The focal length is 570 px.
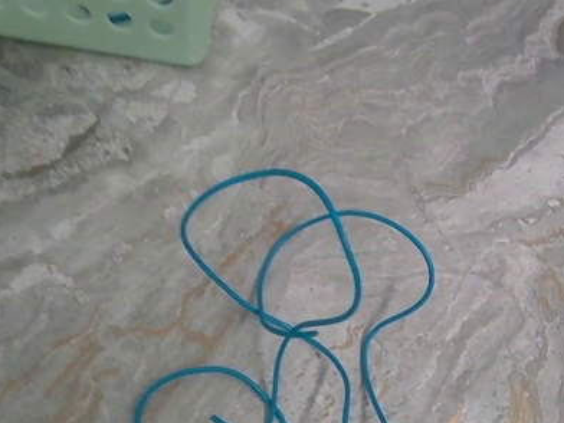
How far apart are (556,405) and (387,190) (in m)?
0.10

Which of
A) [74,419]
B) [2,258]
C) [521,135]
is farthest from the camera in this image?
[521,135]

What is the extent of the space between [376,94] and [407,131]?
22mm

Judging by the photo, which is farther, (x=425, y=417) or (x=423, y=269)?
(x=423, y=269)

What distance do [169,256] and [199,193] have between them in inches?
1.08

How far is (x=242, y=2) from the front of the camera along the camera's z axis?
26.2 cm

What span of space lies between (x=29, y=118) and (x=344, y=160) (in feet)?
0.39

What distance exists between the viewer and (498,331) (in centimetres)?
20.7

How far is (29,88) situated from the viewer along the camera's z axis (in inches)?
8.82

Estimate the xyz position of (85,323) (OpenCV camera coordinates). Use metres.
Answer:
(-0.064, 0.037, 0.186)

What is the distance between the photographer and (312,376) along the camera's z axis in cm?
18.9

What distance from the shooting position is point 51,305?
0.615 ft

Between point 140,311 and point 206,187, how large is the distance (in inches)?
2.08

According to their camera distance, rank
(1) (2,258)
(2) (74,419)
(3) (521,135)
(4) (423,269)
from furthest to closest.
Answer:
(3) (521,135), (4) (423,269), (1) (2,258), (2) (74,419)

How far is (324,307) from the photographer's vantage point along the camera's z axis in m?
0.20

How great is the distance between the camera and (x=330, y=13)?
26.8 cm

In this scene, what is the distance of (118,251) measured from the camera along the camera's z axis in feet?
0.66

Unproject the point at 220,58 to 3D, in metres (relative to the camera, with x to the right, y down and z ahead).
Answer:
(-0.025, -0.063, 0.245)

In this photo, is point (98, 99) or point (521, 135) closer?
point (98, 99)

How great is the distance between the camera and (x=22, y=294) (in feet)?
0.62

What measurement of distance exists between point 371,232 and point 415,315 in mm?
36

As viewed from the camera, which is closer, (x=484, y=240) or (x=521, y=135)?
(x=484, y=240)

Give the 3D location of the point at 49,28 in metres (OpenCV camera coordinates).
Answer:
(-0.085, -0.067, 0.221)
